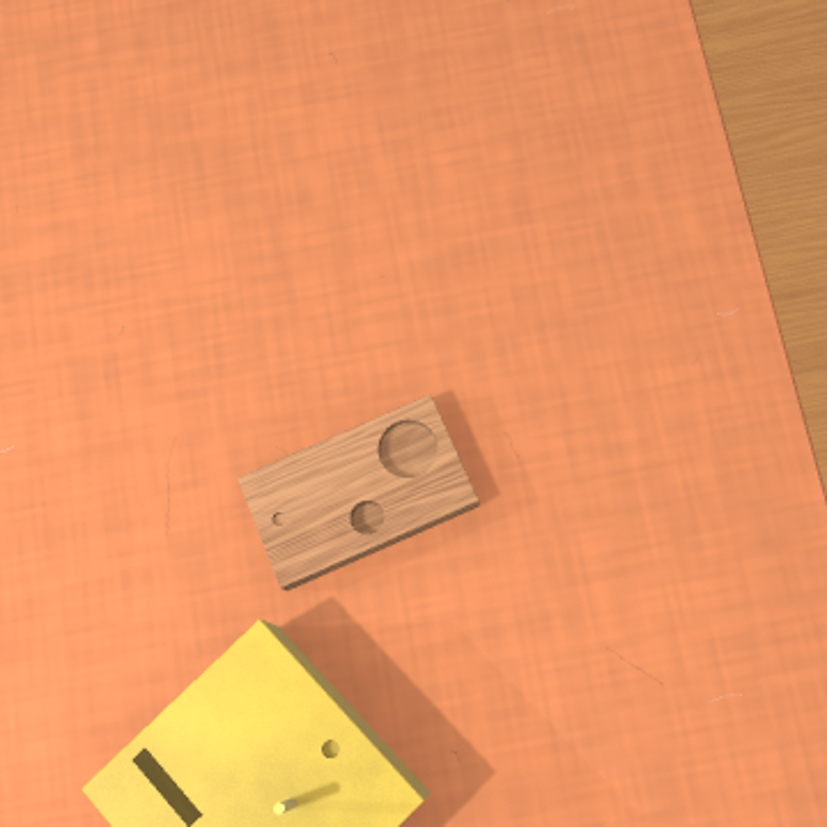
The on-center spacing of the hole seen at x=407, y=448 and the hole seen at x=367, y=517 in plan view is 1.6 inches.
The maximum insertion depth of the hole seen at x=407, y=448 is 0.3 inches.
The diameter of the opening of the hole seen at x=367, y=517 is 0.7 inches.
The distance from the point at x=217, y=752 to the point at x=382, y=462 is 6.3 inches.
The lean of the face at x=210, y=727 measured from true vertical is 90°.
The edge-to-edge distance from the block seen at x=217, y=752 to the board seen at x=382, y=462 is 0.7 inches.
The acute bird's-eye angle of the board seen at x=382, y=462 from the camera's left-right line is 23°.
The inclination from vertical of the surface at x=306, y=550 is 90°.
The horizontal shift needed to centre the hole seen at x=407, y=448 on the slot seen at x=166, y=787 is 7.5 inches.
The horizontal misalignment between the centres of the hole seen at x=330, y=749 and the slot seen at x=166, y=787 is 2.9 inches.
